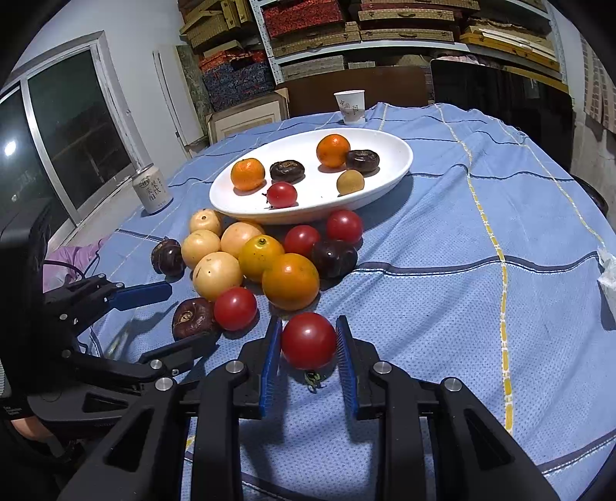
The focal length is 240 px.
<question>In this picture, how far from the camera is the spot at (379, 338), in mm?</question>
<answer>131 millimeters</answer>
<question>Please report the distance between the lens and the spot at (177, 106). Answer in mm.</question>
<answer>1177 millimeters</answer>
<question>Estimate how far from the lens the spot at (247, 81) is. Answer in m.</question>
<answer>1.240 meters</answer>
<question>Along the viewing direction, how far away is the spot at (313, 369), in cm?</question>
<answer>11.3 centimeters</answer>
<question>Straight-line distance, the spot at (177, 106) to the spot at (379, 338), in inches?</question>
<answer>70.9 inches</answer>
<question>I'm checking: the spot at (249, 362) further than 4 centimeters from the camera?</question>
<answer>yes</answer>
